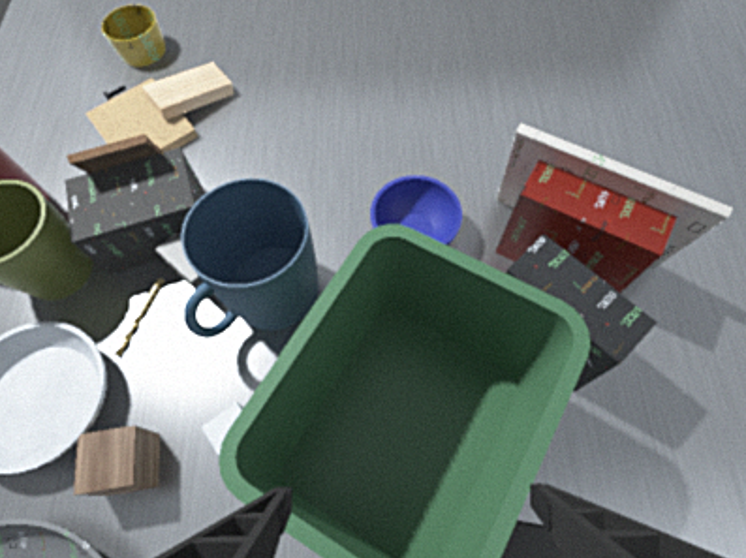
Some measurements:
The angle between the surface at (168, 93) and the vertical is 80°.
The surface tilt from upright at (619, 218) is 90°.
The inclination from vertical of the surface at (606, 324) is 90°.
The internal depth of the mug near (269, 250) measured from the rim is 4 in.
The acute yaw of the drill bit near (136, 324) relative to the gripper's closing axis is 70°.
